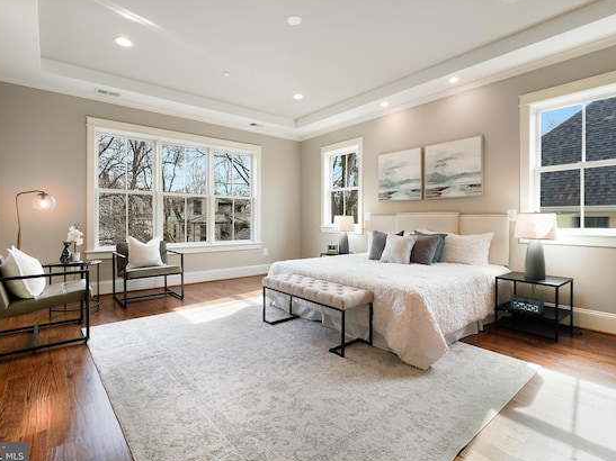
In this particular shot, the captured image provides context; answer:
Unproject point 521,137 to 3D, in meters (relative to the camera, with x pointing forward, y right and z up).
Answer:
(3.71, 2.42, 1.05)

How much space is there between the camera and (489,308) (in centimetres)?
334

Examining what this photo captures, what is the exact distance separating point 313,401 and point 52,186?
4.43 m

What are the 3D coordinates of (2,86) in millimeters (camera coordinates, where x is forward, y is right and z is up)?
(4032, -3688, 1753)

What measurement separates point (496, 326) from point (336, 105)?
13.1 ft

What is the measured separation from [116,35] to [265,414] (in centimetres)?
376

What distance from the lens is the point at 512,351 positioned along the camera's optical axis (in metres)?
2.82

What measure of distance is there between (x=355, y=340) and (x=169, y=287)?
352 cm

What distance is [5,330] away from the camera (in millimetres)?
3206

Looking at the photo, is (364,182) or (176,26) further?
(364,182)

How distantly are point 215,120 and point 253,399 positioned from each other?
4.90 metres

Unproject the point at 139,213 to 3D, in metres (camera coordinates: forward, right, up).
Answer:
(5.19, -2.63, 0.27)

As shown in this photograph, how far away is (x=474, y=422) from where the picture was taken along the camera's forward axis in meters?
1.83

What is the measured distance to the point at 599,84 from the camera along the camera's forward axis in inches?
124

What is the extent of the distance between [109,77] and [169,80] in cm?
72

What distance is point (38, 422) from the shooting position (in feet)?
5.98

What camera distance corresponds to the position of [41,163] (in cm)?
430

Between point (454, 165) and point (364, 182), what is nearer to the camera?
point (454, 165)

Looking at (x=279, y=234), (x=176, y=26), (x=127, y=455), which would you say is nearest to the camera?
(x=127, y=455)

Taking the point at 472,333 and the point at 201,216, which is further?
the point at 201,216

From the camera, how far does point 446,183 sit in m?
4.41

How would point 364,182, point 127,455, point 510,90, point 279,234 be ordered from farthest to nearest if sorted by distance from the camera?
point 279,234
point 364,182
point 510,90
point 127,455

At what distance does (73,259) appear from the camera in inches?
158
